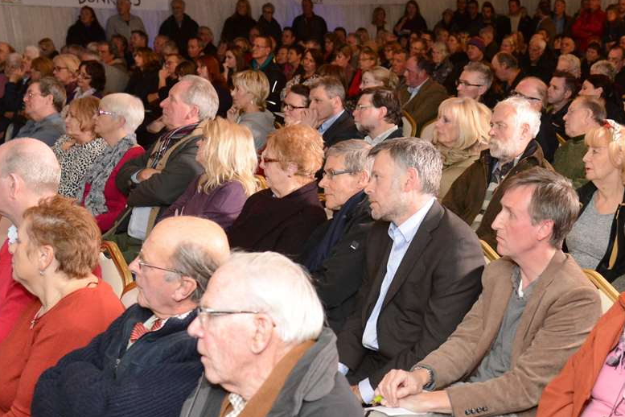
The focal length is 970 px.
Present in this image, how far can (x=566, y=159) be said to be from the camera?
4892mm

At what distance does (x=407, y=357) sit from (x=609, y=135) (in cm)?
139

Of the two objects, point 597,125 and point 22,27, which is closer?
point 597,125

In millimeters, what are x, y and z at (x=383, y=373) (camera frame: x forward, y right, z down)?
(2956, 218, 506)

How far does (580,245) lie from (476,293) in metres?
1.06

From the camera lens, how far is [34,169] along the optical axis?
327 cm

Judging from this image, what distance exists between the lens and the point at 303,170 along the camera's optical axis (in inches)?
149

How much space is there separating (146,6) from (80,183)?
26.6ft

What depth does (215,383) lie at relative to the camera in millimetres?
1928

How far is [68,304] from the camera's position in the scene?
2.58 metres

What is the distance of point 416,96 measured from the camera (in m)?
7.57

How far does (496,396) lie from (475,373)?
29 cm

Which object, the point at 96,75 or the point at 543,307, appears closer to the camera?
the point at 543,307

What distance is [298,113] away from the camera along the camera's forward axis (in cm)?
564

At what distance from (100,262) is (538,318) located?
1.31 meters

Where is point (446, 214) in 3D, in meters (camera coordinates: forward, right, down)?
(2.98, 0.42, 0.02)

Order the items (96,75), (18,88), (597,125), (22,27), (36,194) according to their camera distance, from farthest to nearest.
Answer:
(22,27)
(18,88)
(96,75)
(597,125)
(36,194)

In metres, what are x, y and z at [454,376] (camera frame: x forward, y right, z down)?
(2.70, 0.40, 0.47)

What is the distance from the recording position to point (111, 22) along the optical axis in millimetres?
12347

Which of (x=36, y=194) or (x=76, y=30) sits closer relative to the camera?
(x=36, y=194)

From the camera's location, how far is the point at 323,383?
1792 millimetres

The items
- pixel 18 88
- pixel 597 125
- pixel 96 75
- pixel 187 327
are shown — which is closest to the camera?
pixel 187 327

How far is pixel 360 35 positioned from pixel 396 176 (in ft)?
29.7
